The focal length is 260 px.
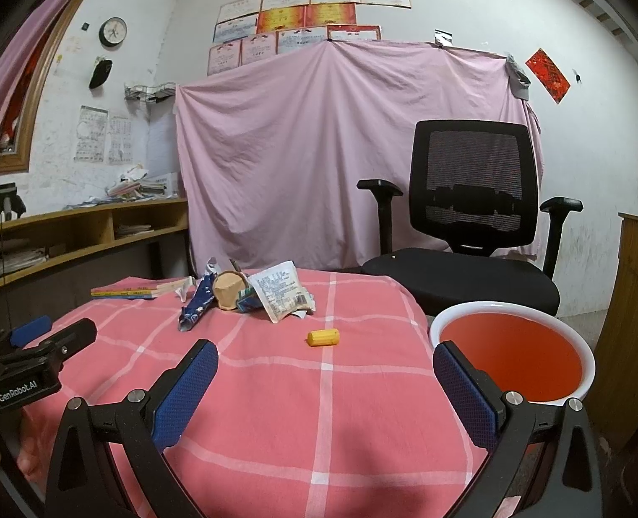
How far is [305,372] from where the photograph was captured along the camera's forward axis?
0.643ft

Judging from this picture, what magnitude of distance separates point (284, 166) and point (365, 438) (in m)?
1.14

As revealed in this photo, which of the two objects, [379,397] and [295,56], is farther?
[295,56]

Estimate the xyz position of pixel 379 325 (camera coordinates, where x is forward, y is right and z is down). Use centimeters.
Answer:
(27.8, 6.8, 7.4)

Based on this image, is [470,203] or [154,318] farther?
[470,203]

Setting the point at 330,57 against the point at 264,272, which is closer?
the point at 264,272

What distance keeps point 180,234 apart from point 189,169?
330 millimetres

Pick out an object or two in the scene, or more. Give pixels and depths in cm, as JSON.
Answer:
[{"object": "black office chair", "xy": [472, 196], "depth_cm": 74.3}, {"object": "big pink sheet", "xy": [283, 154], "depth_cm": 111.0}]

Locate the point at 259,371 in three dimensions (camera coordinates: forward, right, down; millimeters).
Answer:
(197, -50, 93)

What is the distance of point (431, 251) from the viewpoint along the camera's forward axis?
0.75 m

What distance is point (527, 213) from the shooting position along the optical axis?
614 millimetres

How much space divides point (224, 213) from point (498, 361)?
118.7 cm

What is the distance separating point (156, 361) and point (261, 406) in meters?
0.13

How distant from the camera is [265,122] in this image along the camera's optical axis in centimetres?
108.2

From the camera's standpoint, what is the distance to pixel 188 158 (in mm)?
1119

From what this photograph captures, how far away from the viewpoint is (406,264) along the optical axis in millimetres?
602

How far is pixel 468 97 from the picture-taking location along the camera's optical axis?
36.72 inches

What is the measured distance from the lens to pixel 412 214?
868 mm
